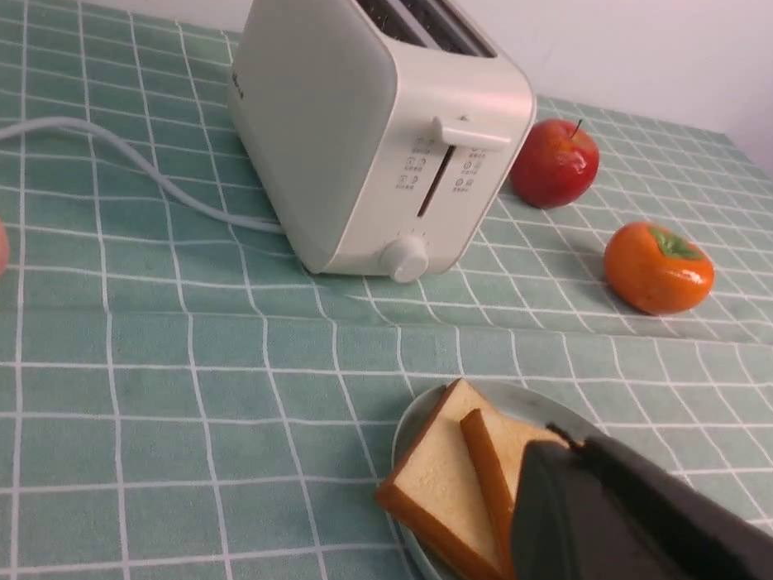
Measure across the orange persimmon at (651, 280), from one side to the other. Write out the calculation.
Actual span ≈ 6.7 cm
Edges: (636, 308), (677, 235)
Span in pixels = √((677 - 636)² + (308 - 235)²) = 84 px
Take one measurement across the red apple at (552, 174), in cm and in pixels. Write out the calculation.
Actual span ≈ 8.6 cm
Edges: (536, 207), (580, 121)
Span in pixels = √((580 - 536)² + (207 - 121)²) = 97 px
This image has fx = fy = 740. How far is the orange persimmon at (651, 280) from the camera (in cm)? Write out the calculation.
Distance from the camera = focal length · actual span / span in pixels = 740 · 6.7 / 84 = 59.0 cm
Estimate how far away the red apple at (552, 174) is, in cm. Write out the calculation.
Distance from the camera = focal length · actual span / span in pixels = 740 · 8.6 / 97 = 65.6 cm
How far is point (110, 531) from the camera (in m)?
0.34
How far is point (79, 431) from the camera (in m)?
0.37
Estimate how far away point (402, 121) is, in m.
0.43
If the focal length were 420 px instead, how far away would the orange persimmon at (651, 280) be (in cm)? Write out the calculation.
Distance from the camera = focal length · actual span / span in pixels = 420 · 6.7 / 84 = 33.5 cm
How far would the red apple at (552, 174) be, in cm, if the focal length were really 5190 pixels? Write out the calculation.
Distance from the camera = focal length · actual span / span in pixels = 5190 · 8.6 / 97 = 460.1 cm
